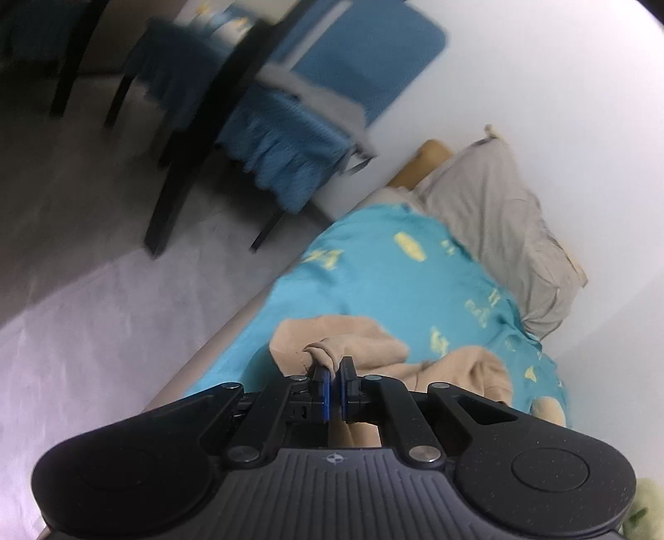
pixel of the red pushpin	no red pushpin in view
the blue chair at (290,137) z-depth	26.6 in
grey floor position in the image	(83,270)
